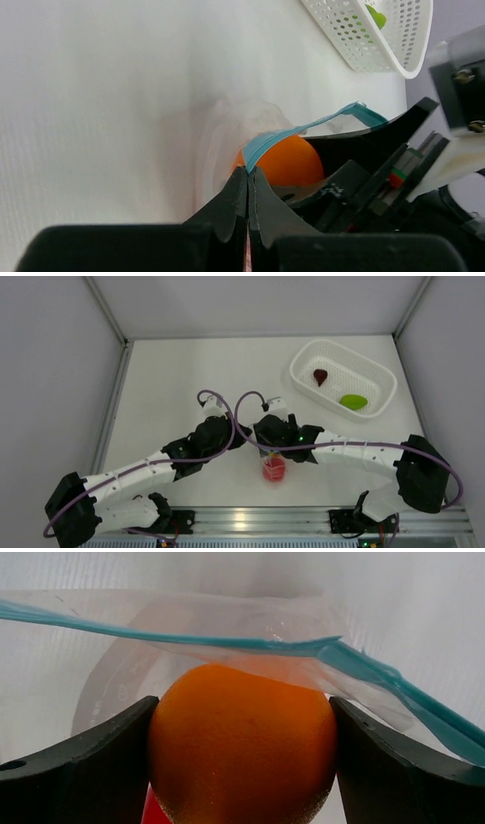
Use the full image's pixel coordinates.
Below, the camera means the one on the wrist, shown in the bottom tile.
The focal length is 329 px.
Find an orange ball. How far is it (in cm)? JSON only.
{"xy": [243, 766], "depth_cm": 10.0}
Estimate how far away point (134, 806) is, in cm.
11.0
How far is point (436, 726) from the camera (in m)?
0.23
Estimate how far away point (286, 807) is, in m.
0.10
